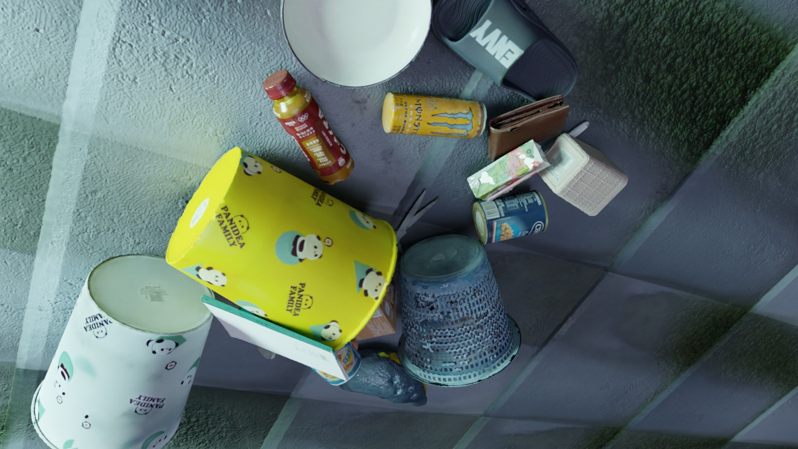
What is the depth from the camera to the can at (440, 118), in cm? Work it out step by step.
Opposite edges: (382, 112), (486, 120)
Physical size across the view ≈ 15.2 cm
Apparent size = √((486 - 382)² + (120 - 112)²) = 104 px
Focal length ≈ 570 px
Distance = focal length × physical size / apparent size = 570 × 15.2 / 104 = 83.3 cm
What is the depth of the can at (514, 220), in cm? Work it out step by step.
Opposite edges: (474, 224), (547, 210)
Physical size across the view ≈ 12.8 cm
Apparent size = √((547 - 474)² + (224 - 210)²) = 74 px
Distance = focal length × physical size / apparent size = 570 × 12.8 / 74 = 98.6 cm
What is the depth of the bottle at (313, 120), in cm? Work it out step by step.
Opposite edges: (271, 74), (345, 180)
Physical size across the view ≈ 18.1 cm
Apparent size = √((345 - 271)² + (180 - 74)²) = 129 px
Distance = focal length × physical size / apparent size = 570 × 18.1 / 129 = 80.0 cm
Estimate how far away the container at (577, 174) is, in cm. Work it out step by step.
Opposite edges: (546, 150), (610, 201)
Physical size across the view ≈ 13.4 cm
Apparent size = √((610 - 546)² + (201 - 150)²) = 82 px
Distance = focal length × physical size / apparent size = 570 × 13.4 / 82 = 93.1 cm
